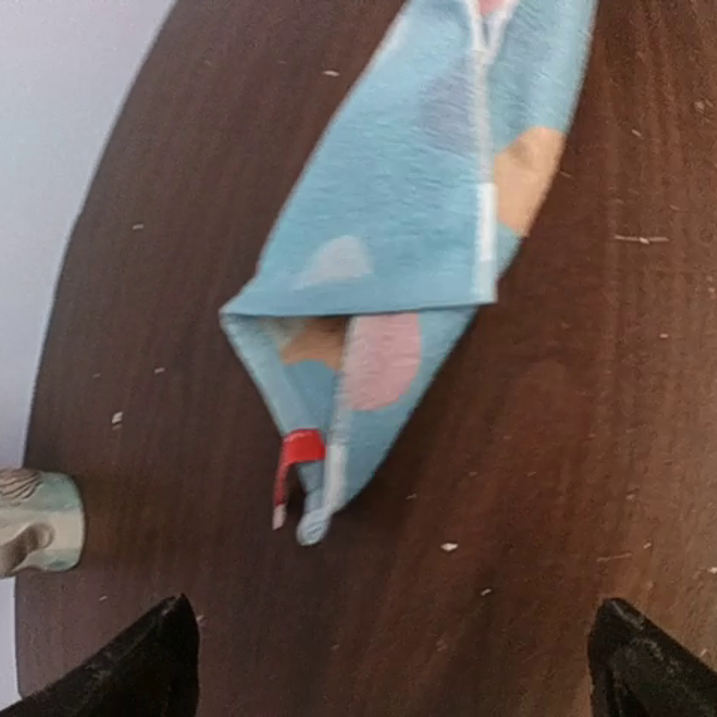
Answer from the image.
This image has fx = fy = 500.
Q: Along the direction of approach, how far does the red tag lie ahead of the tips? Give it in metres. Round it.
A: Measured along the approach axis, the fingertips are short of the red tag by 0.10 metres.
Q: How far apart are the jaw tips and the towel at (413, 205)? Give it in metres. Round it.
A: Straight-line range from the fingertips to the towel at (413, 205): 0.15 metres.
Q: Estimate how far the red tag sits to the left or right of the gripper tips. Give it in metres. Round it.
A: The side offset from the fingertips to the red tag works out to 0.04 metres to the left.
